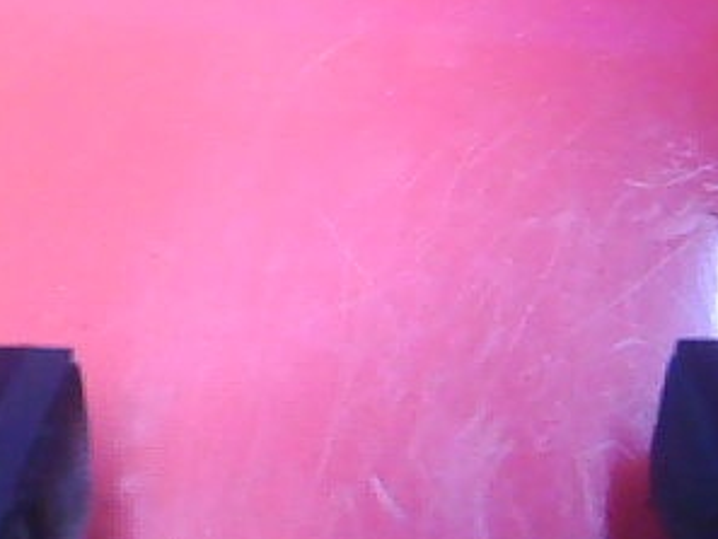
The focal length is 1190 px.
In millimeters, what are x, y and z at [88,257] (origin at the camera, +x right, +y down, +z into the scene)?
(-37, -2, 164)

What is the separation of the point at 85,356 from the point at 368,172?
44 millimetres

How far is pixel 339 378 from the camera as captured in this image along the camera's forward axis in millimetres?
154

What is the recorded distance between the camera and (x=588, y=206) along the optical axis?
0.514 ft

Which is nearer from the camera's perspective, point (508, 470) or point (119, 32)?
point (508, 470)

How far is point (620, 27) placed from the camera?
0.539ft

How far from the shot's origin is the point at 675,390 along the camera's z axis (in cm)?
11.2

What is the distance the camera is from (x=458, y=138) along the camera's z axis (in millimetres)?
162

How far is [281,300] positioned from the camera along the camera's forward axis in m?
0.158

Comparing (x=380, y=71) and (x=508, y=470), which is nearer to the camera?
(x=508, y=470)

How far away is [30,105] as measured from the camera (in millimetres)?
174

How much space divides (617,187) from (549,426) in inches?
1.29

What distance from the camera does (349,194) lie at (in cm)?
16.2

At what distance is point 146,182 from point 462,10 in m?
0.051

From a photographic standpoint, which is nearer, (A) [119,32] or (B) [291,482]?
(B) [291,482]

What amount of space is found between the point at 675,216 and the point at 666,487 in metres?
0.050

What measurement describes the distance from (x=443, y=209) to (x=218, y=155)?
3.3cm

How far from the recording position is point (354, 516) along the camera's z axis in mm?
148

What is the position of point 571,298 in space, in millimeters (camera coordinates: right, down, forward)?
(27, 4, 153)

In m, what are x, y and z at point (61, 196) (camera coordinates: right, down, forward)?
(-0.042, -0.010, 0.168)
